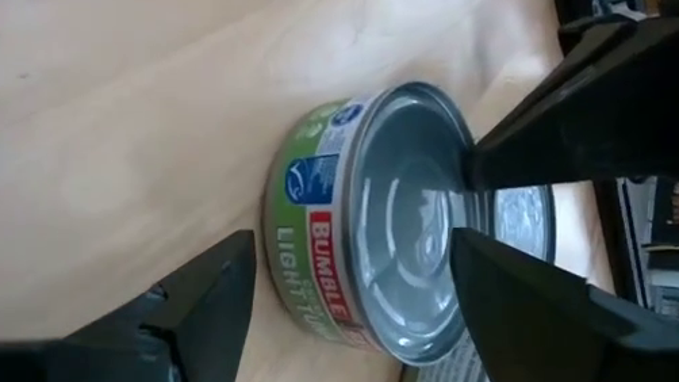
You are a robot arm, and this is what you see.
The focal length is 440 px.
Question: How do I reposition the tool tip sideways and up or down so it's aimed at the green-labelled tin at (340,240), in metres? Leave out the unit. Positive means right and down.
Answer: [-0.002, -0.002]

